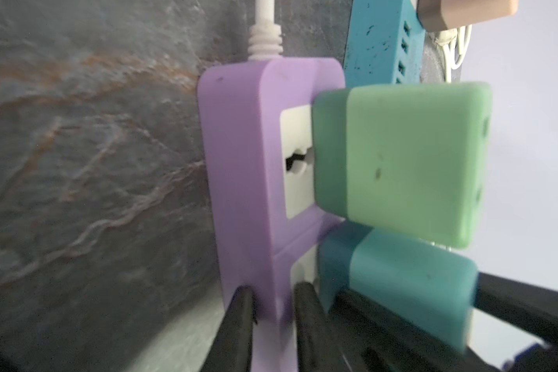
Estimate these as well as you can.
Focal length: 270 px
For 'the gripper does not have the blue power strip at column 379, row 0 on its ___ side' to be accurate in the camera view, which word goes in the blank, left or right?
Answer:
left
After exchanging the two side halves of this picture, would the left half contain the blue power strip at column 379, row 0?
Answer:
yes
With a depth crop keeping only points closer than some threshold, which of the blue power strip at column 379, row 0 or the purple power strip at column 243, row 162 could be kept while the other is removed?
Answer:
the purple power strip
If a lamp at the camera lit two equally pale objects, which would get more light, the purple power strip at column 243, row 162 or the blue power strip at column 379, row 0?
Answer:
the purple power strip
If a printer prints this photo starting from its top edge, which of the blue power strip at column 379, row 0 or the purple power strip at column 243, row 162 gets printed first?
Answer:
the blue power strip
